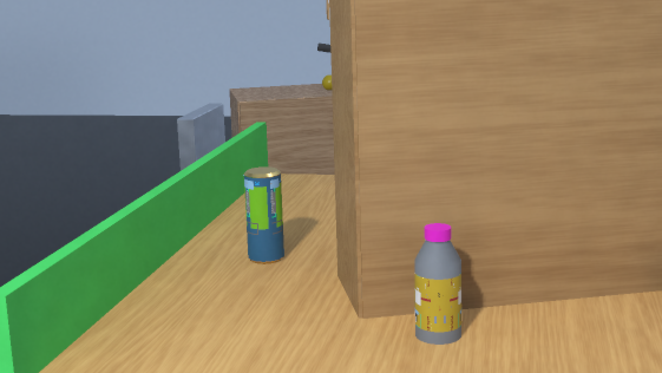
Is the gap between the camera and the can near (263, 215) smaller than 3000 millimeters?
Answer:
Yes.
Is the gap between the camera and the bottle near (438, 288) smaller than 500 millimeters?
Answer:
No.
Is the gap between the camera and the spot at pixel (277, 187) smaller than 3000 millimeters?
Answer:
Yes.
